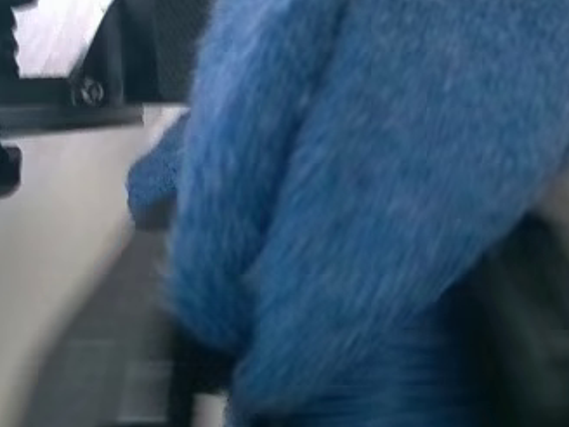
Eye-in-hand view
Operator: How much distance lies between the point at (x=550, y=339) and the point at (x=215, y=183), point to point?
A. 6 cm
B. 3 cm
Robot: B
Operator: What's the distance from my viewpoint to the point at (x=215, y=183)?
A. 15 cm
B. 9 cm
C. 6 cm
Robot: C
Operator: How far is the point at (x=255, y=259) from where the picture was taken?
A. 3 cm
B. 6 cm
Robot: B
Operator: So how far away from us is the point at (x=550, y=339) in this picture?
A. 23 cm
B. 3 cm
C. 6 cm
D. 12 cm
Robot: C
Operator: From where this photo was taken, how far away is the point at (x=481, y=203)?
A. 11 cm
B. 6 cm
C. 21 cm
Robot: B
Operator: What is the distance between the camera and the point at (x=533, y=162)?
A. 9 cm
B. 6 cm
Robot: B
Operator: How much distance separates the camera from the point at (x=443, y=426)?
A. 12 cm
B. 7 cm
Robot: B
